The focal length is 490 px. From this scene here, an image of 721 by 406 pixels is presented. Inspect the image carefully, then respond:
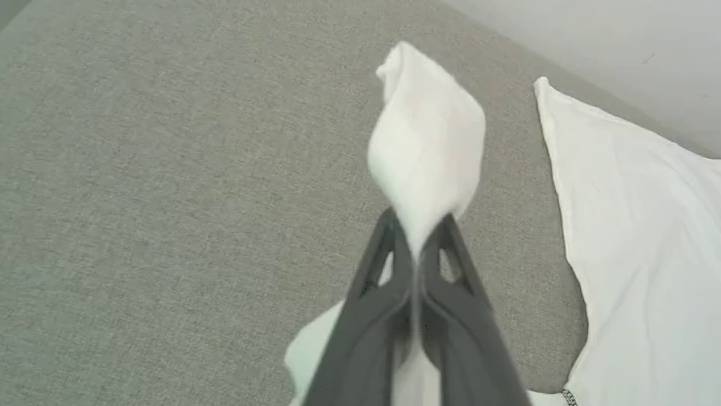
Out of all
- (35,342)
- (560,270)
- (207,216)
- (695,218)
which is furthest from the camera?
(695,218)

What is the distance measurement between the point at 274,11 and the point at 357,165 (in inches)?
6.37

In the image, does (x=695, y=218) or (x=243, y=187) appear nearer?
(x=243, y=187)

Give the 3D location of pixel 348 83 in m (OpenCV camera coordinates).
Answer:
(-0.010, -0.098, 0.402)

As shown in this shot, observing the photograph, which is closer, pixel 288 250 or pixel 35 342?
pixel 35 342

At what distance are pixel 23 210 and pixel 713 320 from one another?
20.48 inches

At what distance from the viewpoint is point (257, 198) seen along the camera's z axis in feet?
1.108

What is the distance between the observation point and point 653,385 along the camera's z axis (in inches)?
14.32

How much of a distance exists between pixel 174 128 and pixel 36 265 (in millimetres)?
110

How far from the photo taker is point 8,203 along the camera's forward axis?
0.982ft

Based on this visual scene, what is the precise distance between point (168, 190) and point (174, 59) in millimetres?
107

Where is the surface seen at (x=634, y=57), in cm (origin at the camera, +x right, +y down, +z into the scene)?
(35.7, -18.9, 58.7)

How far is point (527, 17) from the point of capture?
1.941 feet

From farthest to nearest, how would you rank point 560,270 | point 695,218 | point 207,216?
1. point 695,218
2. point 560,270
3. point 207,216

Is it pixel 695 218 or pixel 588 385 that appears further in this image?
pixel 695 218

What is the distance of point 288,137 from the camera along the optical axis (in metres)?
0.363

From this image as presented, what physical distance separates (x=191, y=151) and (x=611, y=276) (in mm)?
335

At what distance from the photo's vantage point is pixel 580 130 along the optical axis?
1.513 ft

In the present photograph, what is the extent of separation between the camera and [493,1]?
1.939 feet

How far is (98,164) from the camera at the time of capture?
0.322 m

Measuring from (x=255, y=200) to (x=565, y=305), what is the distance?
0.240 m

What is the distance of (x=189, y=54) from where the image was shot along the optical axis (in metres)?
0.374

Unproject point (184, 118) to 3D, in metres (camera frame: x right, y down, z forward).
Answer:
(-0.118, -0.058, 0.349)
